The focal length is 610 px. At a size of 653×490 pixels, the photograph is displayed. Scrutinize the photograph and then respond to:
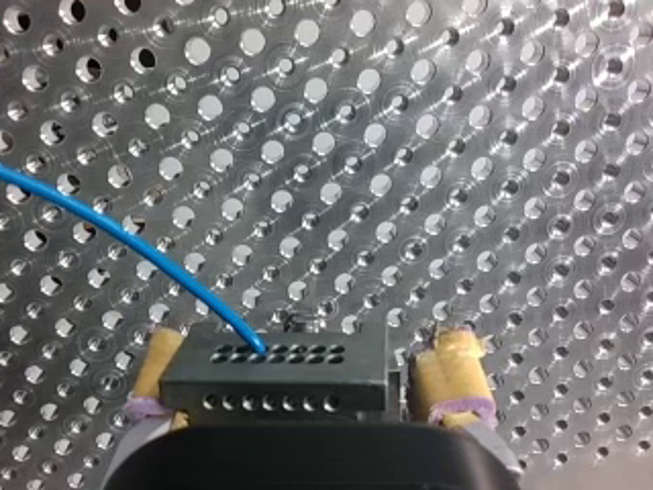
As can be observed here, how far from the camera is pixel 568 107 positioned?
0.241 m

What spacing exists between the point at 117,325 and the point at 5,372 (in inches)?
2.13

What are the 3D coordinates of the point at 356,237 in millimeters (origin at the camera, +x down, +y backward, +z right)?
(-3, -254, 12)

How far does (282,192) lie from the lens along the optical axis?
24.7 centimetres

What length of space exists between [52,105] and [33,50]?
0.020 meters

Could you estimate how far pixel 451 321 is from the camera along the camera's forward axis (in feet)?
0.896

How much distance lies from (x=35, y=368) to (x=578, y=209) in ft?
0.795

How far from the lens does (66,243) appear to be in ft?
0.807

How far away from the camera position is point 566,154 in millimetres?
248

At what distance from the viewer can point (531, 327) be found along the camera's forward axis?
0.909 ft

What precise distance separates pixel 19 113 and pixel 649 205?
0.824ft

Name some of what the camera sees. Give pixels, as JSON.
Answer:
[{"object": "black connector", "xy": [274, 374]}, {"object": "blue cable", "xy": [76, 209]}]

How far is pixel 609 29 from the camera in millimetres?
231

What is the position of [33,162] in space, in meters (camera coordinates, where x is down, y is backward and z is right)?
(-0.032, -0.233, -0.112)

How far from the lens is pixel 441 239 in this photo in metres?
0.257
